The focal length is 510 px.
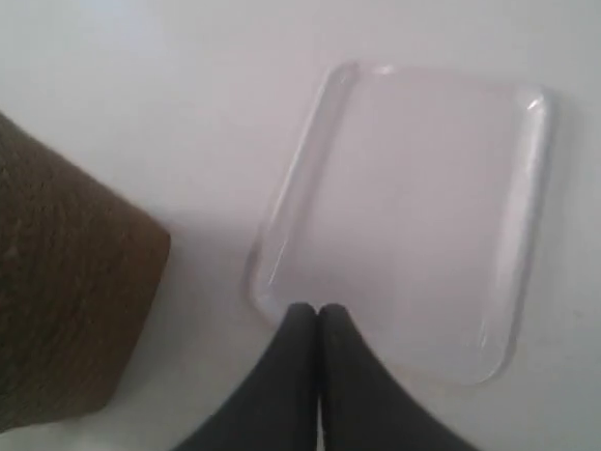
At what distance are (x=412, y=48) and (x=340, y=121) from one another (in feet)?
0.331

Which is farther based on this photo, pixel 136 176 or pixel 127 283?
pixel 136 176

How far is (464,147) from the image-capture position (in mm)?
425

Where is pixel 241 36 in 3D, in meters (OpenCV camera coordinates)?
(-0.059, -0.191, 0.516)

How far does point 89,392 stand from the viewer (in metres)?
0.363

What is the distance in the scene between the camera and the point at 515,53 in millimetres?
450

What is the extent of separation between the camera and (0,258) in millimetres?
244

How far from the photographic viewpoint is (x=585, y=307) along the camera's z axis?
1.194ft

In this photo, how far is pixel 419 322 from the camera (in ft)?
1.252

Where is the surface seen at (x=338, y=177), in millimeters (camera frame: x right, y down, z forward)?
(33, -41, 437)

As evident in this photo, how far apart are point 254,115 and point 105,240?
0.194m

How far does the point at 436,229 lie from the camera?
0.404 meters

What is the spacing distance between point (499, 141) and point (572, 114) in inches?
2.50

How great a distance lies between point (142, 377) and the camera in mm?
412

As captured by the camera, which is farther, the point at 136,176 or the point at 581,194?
the point at 136,176

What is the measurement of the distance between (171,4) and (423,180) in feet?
1.118

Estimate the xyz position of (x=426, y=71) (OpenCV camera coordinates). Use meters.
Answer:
(0.114, -0.140, 0.460)

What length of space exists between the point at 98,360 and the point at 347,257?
19.4 centimetres

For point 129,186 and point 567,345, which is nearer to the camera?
point 567,345

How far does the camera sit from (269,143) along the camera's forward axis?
1.520 ft

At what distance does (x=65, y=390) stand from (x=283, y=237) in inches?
7.44
